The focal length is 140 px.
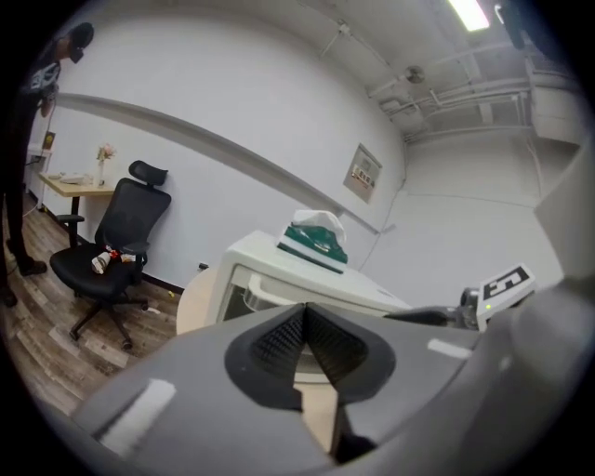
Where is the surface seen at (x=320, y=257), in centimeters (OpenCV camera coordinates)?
(4.2, 4.3, 28.3)

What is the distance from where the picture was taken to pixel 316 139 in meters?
1.120

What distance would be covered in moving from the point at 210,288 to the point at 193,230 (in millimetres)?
851

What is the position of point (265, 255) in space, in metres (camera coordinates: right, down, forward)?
(-0.052, 0.028, 0.205)

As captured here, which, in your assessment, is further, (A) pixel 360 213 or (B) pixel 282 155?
(A) pixel 360 213

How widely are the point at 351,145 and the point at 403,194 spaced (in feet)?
3.267

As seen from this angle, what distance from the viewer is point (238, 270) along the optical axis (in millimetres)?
181

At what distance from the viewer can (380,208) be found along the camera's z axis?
1.623 m

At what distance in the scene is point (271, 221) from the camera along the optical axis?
49.81 inches

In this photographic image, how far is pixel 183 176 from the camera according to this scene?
0.887 m

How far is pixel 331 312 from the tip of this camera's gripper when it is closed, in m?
0.028

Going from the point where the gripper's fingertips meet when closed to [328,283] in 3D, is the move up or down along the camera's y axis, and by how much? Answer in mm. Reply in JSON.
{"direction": "down", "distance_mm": 22}

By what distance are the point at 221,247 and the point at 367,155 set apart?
71.51 inches

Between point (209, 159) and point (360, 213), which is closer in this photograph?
point (209, 159)

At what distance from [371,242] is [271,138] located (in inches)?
62.56

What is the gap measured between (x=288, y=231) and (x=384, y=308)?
9.64 inches

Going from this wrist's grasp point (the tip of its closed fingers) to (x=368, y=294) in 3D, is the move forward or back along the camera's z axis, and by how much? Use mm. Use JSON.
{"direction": "forward", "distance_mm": 133}

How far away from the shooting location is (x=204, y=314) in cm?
31.5

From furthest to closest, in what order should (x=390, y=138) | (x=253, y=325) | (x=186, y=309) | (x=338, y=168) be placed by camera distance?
(x=390, y=138) > (x=338, y=168) > (x=186, y=309) > (x=253, y=325)

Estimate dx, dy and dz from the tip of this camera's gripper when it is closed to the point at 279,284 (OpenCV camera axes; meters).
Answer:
(-0.037, 0.016, 0.082)

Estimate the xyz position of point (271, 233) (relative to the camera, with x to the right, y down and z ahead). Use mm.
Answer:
(-270, -24, 1290)

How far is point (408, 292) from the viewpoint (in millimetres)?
1139

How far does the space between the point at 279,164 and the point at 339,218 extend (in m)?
0.808

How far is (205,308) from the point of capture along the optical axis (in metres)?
0.339

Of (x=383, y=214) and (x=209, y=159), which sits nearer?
(x=209, y=159)

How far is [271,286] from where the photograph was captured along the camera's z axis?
189 mm

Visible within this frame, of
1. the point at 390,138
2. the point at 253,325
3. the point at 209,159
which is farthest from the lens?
the point at 390,138
